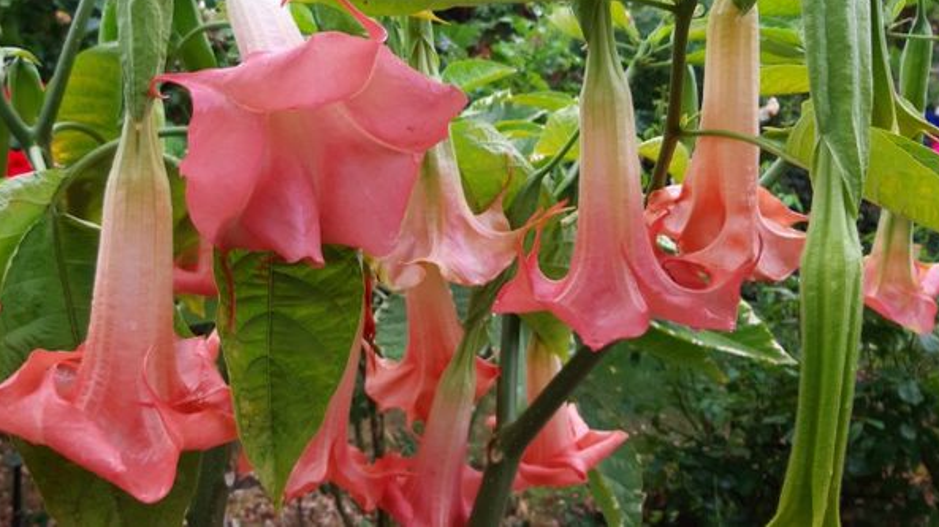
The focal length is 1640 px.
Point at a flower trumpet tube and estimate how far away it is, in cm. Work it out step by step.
Pixel: (125, 350)
Endpoints: (113, 483), (151, 113)
Span in the image = √((151 − 113)² + (483 − 113)²) = 372 px
True span ≈ 19.9 cm
Distance from the camera = focal length × true span / span in the image = 1640 × 19.9 / 372 = 87.7 cm
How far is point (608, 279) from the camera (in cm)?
93.2
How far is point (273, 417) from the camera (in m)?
0.900
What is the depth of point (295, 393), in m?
0.908
